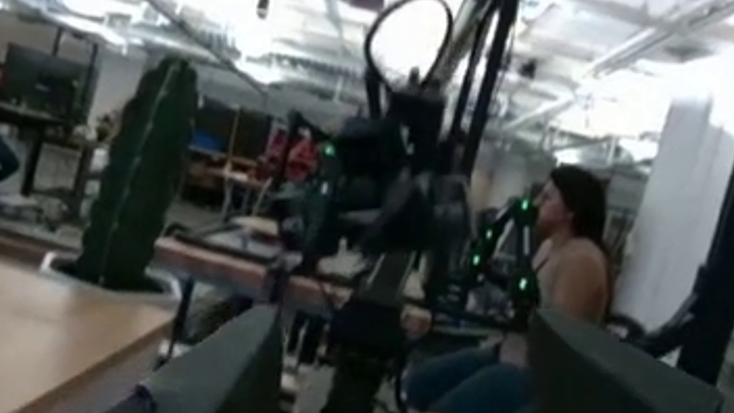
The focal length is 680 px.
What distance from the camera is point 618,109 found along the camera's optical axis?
509.4 centimetres

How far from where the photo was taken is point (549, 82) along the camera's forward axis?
5.120 metres

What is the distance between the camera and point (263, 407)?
86 mm

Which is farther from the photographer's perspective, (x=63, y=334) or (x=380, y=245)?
(x=380, y=245)

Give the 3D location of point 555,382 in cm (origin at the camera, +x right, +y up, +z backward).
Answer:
(2.6, -2.5, -9.4)

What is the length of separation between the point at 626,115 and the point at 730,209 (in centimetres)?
467.9

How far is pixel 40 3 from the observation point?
5199mm

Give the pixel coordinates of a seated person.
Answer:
[551,293]

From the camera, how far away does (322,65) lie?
17.640ft

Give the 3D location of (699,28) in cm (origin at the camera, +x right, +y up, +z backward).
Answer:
(221.2, 118.5, -453.5)

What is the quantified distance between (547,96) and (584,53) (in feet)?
1.358

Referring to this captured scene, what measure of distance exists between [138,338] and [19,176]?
5413mm

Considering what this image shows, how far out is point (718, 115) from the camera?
4571 mm

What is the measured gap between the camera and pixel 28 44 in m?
5.196

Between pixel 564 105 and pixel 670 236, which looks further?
pixel 564 105

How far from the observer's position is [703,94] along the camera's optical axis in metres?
4.724

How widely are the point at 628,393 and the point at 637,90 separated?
17.797ft

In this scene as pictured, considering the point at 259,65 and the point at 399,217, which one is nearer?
the point at 399,217
